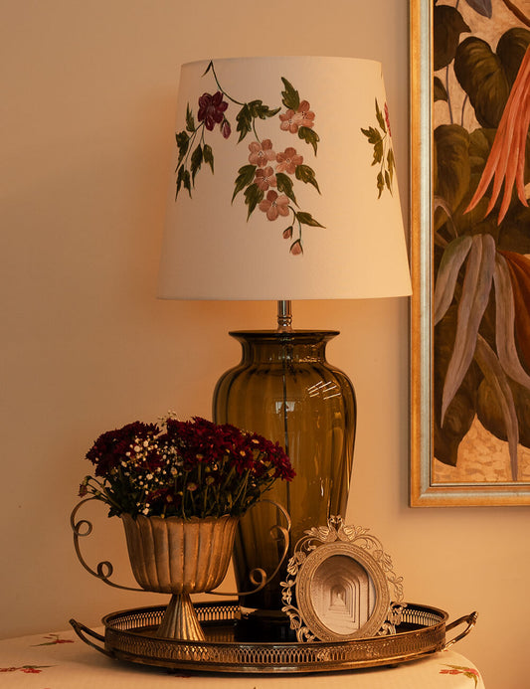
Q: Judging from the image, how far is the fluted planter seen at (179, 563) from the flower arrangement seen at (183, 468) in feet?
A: 0.4 ft.
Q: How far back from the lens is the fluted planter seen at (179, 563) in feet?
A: 5.5 ft.
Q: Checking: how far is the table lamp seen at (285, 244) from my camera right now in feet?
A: 5.7 ft.
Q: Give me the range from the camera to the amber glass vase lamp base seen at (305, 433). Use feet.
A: 5.9 ft.
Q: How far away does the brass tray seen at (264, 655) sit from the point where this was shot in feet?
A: 5.5 ft.
